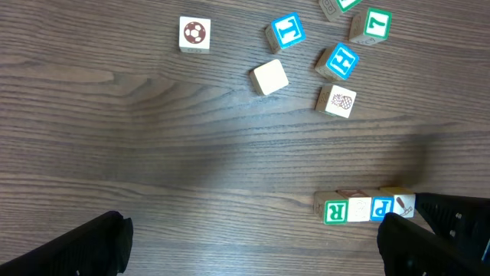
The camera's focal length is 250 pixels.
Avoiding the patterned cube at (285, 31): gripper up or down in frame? down
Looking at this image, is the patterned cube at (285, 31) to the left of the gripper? no
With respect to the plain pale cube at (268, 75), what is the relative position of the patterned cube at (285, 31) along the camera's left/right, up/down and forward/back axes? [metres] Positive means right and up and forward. (0.02, 0.05, 0.00)
